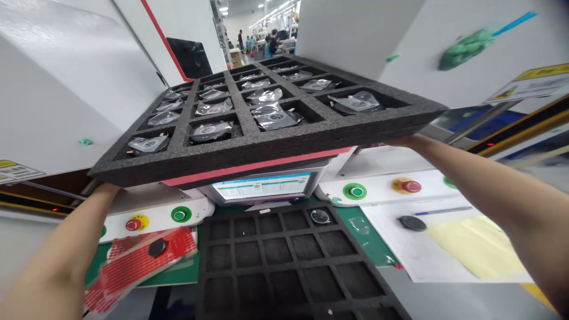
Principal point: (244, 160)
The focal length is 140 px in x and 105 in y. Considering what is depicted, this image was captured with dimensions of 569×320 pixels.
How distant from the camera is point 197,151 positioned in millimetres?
121

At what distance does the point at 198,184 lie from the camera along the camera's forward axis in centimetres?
26.0

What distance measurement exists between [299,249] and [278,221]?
84 millimetres

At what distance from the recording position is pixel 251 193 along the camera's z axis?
37.3 centimetres

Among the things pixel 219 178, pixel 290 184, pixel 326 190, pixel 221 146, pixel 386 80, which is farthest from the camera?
pixel 326 190

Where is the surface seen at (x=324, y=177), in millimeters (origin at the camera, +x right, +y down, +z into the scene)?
(214, 59, 382)

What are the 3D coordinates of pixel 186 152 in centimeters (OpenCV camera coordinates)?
(-5.0, -0.9, 12.3)

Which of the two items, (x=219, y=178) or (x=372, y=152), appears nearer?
(x=219, y=178)

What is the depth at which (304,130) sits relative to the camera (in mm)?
117

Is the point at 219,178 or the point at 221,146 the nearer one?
the point at 221,146

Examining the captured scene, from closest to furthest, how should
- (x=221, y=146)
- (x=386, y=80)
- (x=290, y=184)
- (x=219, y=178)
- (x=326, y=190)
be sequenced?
(x=221, y=146) < (x=386, y=80) < (x=219, y=178) < (x=290, y=184) < (x=326, y=190)

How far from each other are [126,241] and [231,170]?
0.447 meters

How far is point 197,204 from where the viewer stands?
41.3 centimetres

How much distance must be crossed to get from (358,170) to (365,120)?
1.196 ft

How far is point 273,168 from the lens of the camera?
260 millimetres

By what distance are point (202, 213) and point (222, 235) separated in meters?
0.093

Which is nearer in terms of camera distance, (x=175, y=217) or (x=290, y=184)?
(x=290, y=184)

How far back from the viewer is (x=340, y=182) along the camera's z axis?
1.262 feet

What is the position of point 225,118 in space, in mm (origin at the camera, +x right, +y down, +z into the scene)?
(-23, -66, 167)

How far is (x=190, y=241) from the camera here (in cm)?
37.5

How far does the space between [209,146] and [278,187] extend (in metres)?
0.276

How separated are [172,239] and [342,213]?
0.475m

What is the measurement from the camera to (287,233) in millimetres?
347
